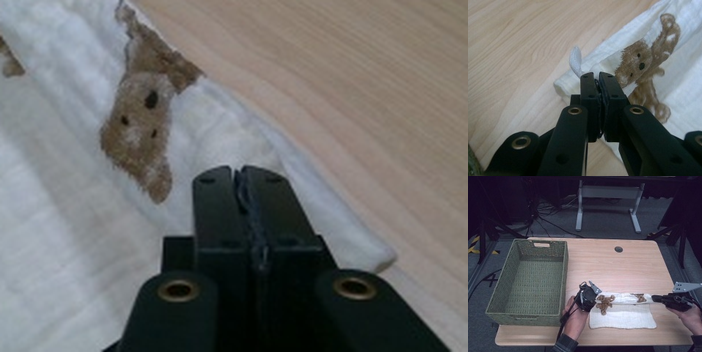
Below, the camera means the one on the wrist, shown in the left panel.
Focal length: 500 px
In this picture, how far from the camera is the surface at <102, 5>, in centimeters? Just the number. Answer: 17.5
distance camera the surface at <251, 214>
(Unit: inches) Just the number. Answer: 3.5
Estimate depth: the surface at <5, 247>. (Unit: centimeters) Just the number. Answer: 19.0
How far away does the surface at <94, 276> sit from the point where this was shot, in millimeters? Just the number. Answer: 183
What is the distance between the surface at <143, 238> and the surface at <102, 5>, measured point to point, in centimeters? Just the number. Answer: 8.7
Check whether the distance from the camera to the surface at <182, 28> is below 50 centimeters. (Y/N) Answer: Y
